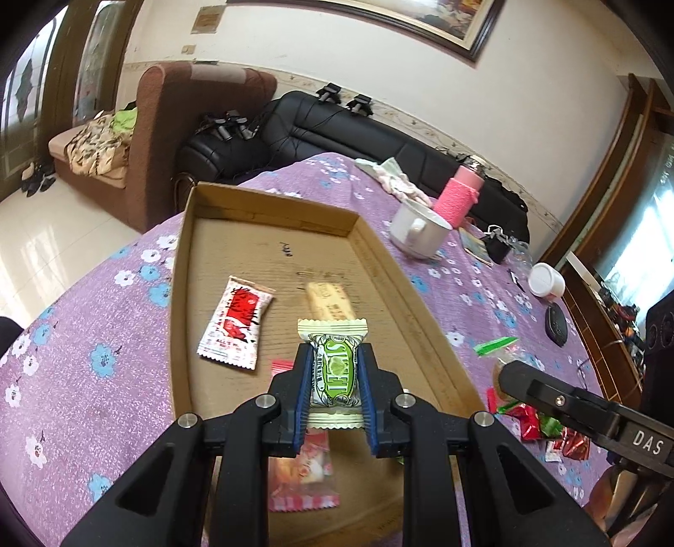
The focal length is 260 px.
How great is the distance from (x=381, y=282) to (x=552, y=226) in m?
2.054

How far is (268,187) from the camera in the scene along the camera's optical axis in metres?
0.353

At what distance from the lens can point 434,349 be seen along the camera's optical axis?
0.222m

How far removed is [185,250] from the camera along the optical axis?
18.7 cm

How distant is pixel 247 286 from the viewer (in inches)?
7.78

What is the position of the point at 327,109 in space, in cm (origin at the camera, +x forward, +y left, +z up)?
(129.9, 5.0, 103.6)

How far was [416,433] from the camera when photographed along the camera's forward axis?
6.3cm

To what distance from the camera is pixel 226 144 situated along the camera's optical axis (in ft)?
3.488

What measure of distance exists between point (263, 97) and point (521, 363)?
182.9cm

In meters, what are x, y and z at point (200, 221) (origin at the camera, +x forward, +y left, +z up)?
(0.240, 0.142, 0.064)

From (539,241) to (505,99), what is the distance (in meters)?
1.103

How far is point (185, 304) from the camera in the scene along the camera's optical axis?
0.167 m

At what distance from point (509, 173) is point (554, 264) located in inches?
28.18

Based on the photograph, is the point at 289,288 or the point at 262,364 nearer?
the point at 262,364

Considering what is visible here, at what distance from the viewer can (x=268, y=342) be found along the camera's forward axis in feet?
0.593

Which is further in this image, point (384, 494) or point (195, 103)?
point (195, 103)

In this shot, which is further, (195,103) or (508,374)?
(195,103)
